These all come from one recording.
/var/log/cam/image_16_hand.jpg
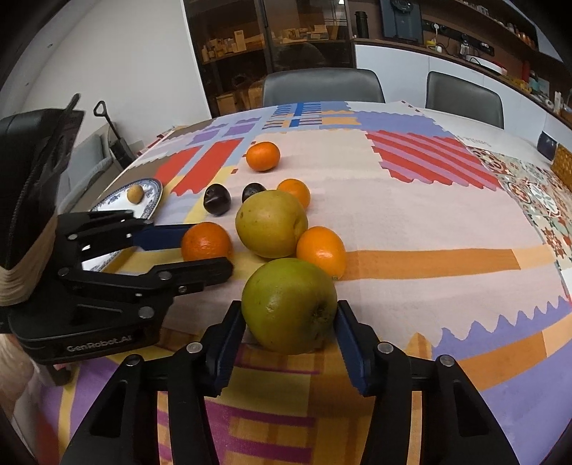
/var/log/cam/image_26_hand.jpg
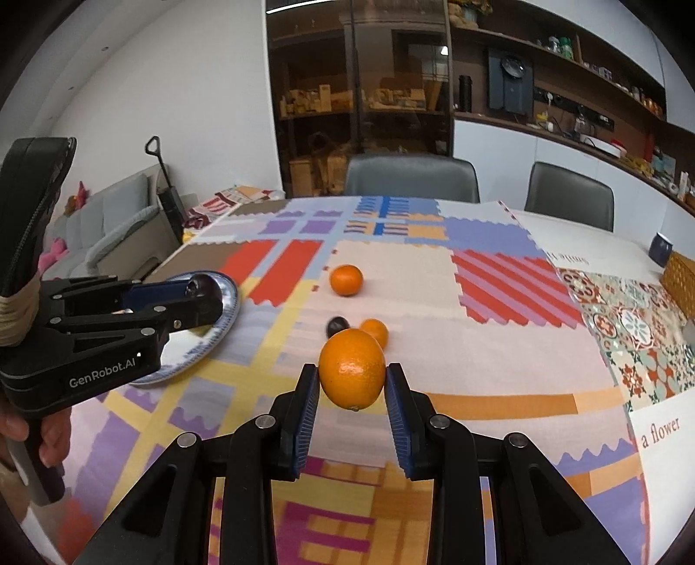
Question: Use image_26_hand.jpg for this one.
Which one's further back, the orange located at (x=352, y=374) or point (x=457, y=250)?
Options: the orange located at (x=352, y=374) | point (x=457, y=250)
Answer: point (x=457, y=250)

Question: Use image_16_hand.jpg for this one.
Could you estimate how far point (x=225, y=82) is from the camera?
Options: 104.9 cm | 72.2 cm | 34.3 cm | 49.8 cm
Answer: 104.9 cm

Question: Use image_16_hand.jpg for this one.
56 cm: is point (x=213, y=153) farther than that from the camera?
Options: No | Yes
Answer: No

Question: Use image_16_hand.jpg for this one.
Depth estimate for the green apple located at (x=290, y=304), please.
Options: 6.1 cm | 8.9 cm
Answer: 8.9 cm

